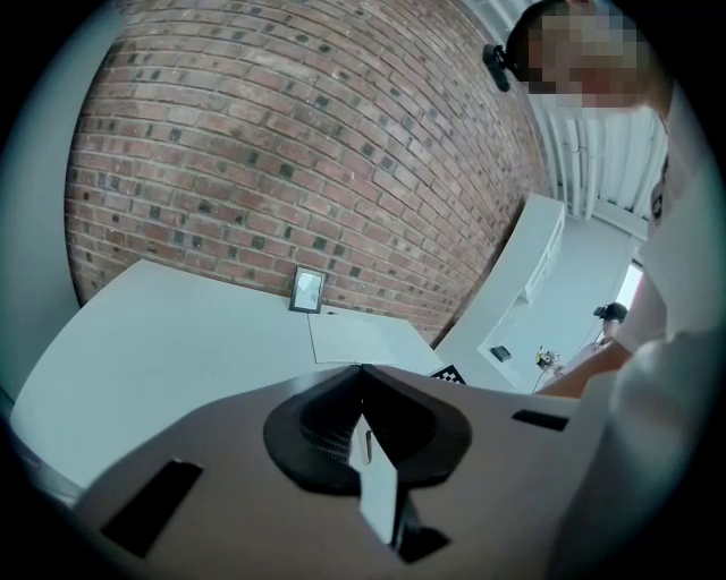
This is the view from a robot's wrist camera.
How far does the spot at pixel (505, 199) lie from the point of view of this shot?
82.6 cm
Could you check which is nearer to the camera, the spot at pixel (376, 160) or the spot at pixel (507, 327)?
the spot at pixel (376, 160)
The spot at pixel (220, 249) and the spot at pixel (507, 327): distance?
215.6 cm
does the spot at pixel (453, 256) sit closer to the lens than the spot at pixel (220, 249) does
no
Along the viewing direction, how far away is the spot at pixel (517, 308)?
127.8 cm
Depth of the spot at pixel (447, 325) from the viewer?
126.8 cm
